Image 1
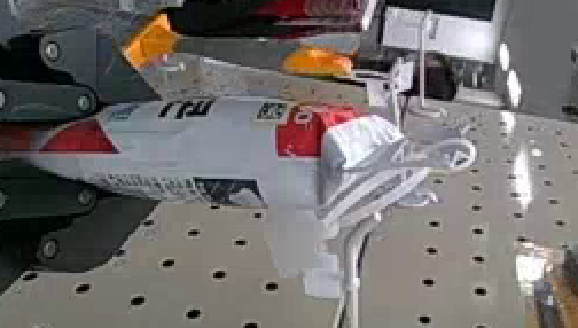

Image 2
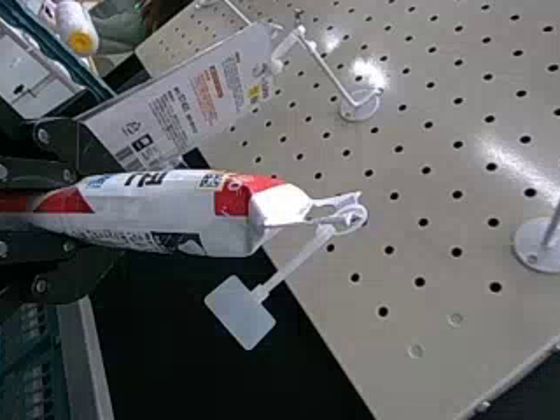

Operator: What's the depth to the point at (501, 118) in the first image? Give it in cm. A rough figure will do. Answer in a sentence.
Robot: The point at (501, 118) in the first image is at a depth of 49 centimetres.
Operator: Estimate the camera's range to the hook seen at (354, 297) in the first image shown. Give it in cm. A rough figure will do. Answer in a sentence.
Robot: The hook seen at (354, 297) in the first image shown has a depth from the camera of 17 centimetres.
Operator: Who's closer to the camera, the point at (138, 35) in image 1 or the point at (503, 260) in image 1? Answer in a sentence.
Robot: Comparing the point at (138, 35) in image 1 with the point at (503, 260) in image 1, the nearer to the camera is the point at (503, 260) in image 1.
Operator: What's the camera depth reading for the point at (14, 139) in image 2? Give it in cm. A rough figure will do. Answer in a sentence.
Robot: The depth of the point at (14, 139) in image 2 is 11 centimetres.
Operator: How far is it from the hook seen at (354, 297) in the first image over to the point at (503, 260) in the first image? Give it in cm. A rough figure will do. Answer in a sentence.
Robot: The hook seen at (354, 297) in the first image and the point at (503, 260) in the first image are 16 centimetres apart.
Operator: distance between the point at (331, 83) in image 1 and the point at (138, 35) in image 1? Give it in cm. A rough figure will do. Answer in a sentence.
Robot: The point at (138, 35) in image 1 lies at a distance from the point at (331, 83) in image 1 of about 25 centimetres.
